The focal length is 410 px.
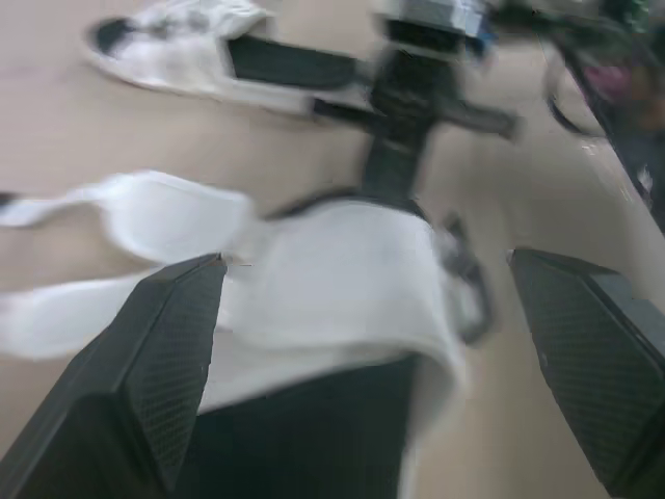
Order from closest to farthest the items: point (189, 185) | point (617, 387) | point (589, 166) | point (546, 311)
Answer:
point (617, 387)
point (546, 311)
point (189, 185)
point (589, 166)

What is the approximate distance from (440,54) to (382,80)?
3.0cm

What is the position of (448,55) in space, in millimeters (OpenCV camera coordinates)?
(56, -94, 202)

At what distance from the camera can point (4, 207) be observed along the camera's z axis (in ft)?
0.795

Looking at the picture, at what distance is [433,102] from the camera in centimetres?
20.9

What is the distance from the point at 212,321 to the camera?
0.305 ft

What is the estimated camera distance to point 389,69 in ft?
0.688

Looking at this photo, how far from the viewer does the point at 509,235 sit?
0.262 metres

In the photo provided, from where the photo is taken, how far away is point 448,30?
0.190 m

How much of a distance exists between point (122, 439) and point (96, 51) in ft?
1.272

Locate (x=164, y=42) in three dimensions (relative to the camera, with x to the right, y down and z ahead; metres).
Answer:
(-0.142, -0.169, 0.338)

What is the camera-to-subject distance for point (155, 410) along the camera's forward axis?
0.063 metres

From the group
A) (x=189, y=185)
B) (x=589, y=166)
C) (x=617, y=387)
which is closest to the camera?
(x=617, y=387)

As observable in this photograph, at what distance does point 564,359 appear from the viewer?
79mm

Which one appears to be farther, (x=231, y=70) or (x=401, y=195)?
(x=231, y=70)

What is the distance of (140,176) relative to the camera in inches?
8.18

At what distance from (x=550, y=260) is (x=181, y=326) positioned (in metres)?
0.076

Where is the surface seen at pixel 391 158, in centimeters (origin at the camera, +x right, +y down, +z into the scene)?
(3.0, -4.7, 22.1)

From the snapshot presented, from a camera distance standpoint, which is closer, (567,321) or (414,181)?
(567,321)

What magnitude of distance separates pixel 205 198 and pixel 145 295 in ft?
0.476

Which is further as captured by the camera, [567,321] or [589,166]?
[589,166]

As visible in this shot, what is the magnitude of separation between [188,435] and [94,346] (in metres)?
0.027

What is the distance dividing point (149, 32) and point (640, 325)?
39.6 centimetres
